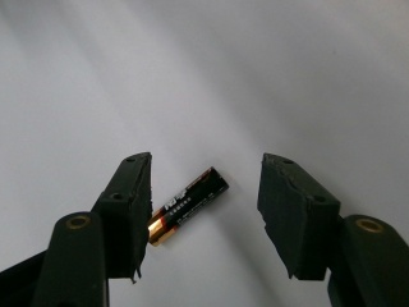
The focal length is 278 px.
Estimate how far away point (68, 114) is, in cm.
18.0
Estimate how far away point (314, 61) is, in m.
0.15
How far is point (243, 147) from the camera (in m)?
0.15
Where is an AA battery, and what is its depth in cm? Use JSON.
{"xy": [187, 206], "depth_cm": 13.7}
